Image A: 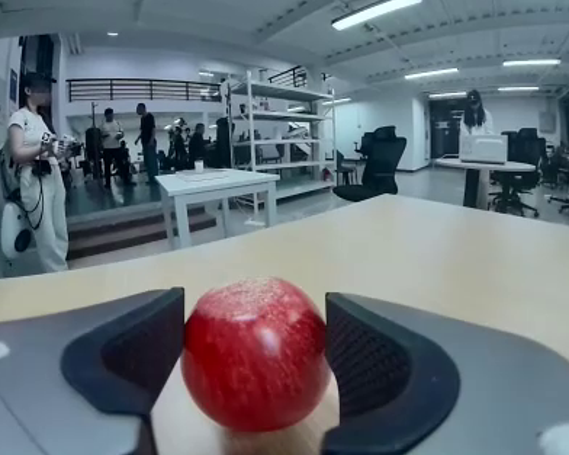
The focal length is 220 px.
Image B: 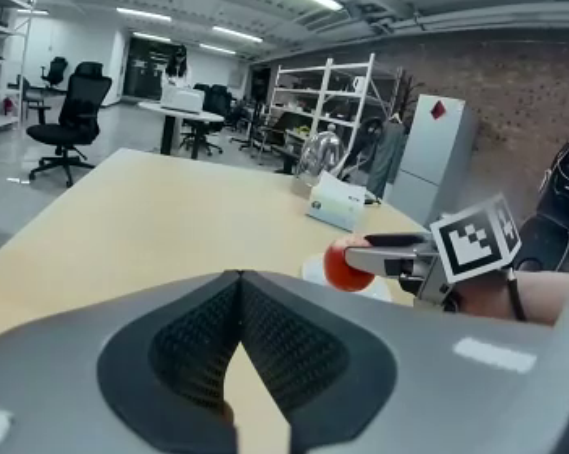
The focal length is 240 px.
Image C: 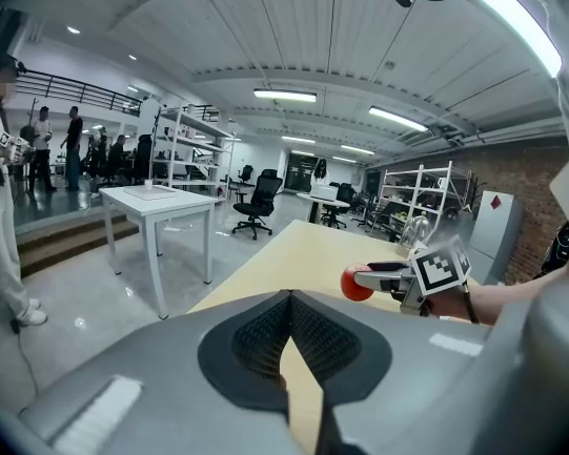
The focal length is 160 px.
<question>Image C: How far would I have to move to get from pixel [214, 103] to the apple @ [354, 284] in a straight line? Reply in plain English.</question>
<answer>Close to 15.3 feet.</answer>
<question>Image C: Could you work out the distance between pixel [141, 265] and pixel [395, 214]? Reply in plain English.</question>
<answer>My estimate is 16.8 feet.</answer>
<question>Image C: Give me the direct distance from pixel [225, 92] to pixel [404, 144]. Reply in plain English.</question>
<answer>Just about 15.9 feet.</answer>
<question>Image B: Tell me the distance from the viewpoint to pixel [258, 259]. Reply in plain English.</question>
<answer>Looks like 1.4 feet.</answer>
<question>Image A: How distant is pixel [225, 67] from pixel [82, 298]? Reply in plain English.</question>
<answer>Best guess: 26.6 feet.</answer>
